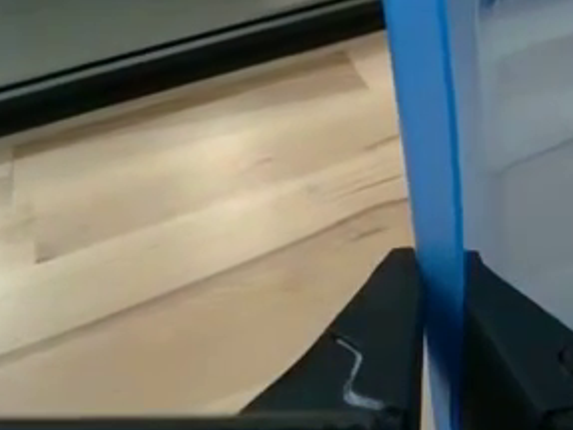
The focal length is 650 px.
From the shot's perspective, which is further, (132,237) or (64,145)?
(64,145)

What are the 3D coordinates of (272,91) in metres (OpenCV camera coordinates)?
(-0.006, -0.064, 0.332)

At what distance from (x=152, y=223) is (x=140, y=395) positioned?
0.258ft

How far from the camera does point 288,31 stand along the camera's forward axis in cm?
34.5

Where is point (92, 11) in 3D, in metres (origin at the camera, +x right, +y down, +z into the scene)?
(-0.661, -0.708, 2.292)

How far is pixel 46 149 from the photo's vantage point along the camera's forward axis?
1.069 ft

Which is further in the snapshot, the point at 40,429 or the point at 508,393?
the point at 508,393

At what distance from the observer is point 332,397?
0.062 m

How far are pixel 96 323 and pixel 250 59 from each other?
0.165 meters

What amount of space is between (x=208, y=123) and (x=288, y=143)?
45mm

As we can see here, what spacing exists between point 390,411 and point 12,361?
0.211 metres

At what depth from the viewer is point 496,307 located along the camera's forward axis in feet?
0.263

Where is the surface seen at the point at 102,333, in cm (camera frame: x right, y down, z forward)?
(-6.3, 4.1, 24.1)

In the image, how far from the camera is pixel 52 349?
0.789ft

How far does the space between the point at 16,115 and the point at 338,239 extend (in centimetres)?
18.2

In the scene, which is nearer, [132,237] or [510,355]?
[510,355]

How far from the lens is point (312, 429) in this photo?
3.5cm

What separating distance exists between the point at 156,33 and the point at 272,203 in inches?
78.32

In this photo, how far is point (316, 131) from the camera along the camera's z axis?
303mm

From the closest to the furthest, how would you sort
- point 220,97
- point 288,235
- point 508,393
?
1. point 508,393
2. point 288,235
3. point 220,97

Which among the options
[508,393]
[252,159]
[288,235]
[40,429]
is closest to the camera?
[40,429]

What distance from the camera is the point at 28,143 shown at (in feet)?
1.090

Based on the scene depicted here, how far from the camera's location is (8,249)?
281 mm
